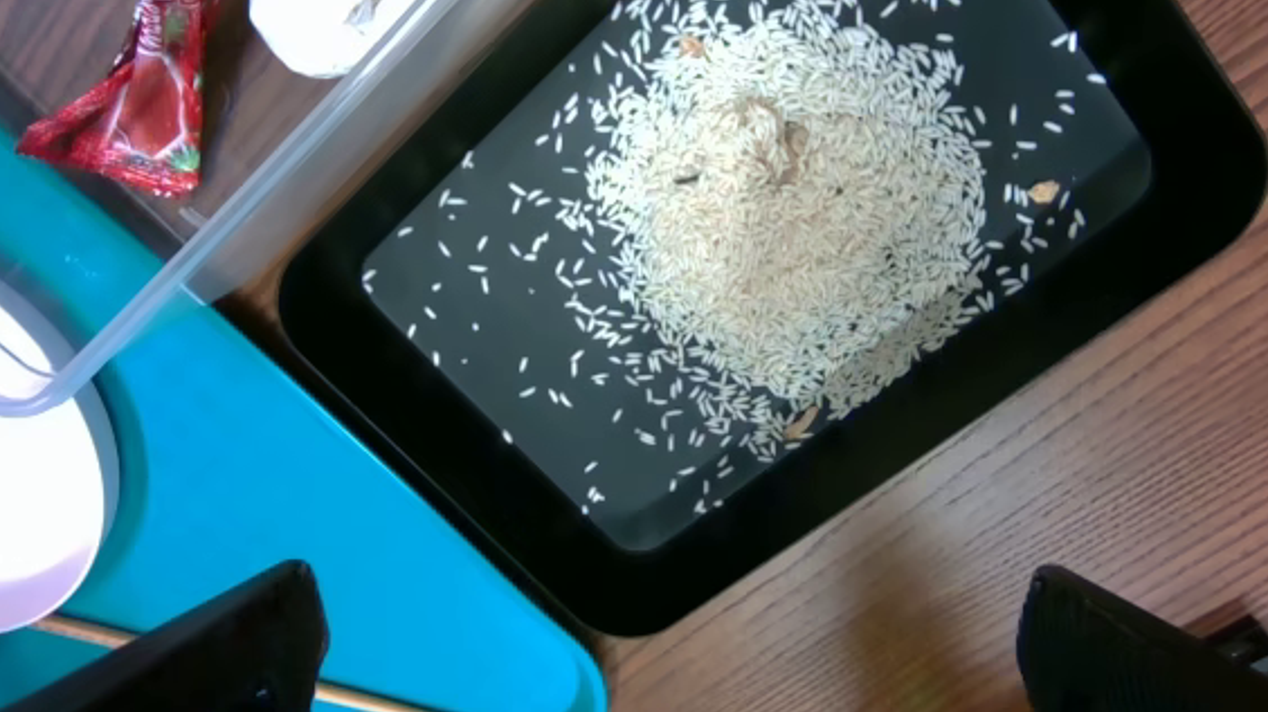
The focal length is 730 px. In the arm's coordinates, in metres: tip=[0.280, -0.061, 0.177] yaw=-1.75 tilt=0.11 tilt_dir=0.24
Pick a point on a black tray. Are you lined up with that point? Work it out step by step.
Black tray: at (1172, 174)
Spot straight below the gripper: (694, 271)
Error right in the image ~ 0.160 m
Error up in the image ~ 0.037 m
Image right, in the arm's axes = (cos(yaw), sin(yaw)) = (cos(-1.75), sin(-1.75)) = (-0.178, -0.984)
Image up, in the arm's axes = (-sin(yaw), cos(yaw)) = (0.984, -0.178)
Move = error right * image right + error up * image up = 0.160 * (-0.178, -0.984) + 0.037 * (0.984, -0.178) = (0.008, -0.164) m
Goal = tip + move = (0.280, -0.061) + (0.008, -0.164) = (0.288, -0.225) m
Length of the move = sqrt(0.008**2 + (-0.164)**2) = 0.164 m
Lined up (within 0.02 m)? 0.164 >= 0.02, so no
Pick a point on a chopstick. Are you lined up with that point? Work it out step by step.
Chopstick: at (77, 630)
Spot straight below the gripper: (694, 271)
Error right in the image ~ -0.287 m
Error up in the image ~ -0.176 m
Image right, in the arm's axes = (cos(yaw), sin(yaw)) = (cos(-1.75), sin(-1.75)) = (-0.178, -0.984)
Image up, in the arm's axes = (-sin(yaw), cos(yaw)) = (0.984, -0.178)
Move = error right * image right + error up * image up = -0.287 * (-0.178, -0.984) + (-0.176) * (0.984, -0.178) = (-0.122, 0.314) m
Goal = tip + move = (0.280, -0.061) + (-0.122, 0.314) = (0.158, 0.253) m
Length of the move = sqrt((-0.122)**2 + 0.314**2) = 0.337 m
Lined up (within 0.02 m)? 0.337 >= 0.02, so no
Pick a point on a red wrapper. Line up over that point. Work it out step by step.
Red wrapper: at (122, 135)
Spot straight below the gripper: (694, 271)
Error right in the image ~ -0.203 m
Error up in the image ~ 0.049 m
Image right, in the arm's axes = (cos(yaw), sin(yaw)) = (cos(-1.75), sin(-1.75)) = (-0.178, -0.984)
Image up, in the arm's axes = (-sin(yaw), cos(yaw)) = (0.984, -0.178)
Move = error right * image right + error up * image up = -0.203 * (-0.178, -0.984) + 0.049 * (0.984, -0.178) = (0.084, 0.191) m
Goal = tip + move = (0.280, -0.061) + (0.084, 0.191) = (0.364, 0.130) m
Length of the move = sqrt(0.084**2 + 0.191**2) = 0.209 m
Lined up already (within 0.02 m)? 0.209 >= 0.02, so no
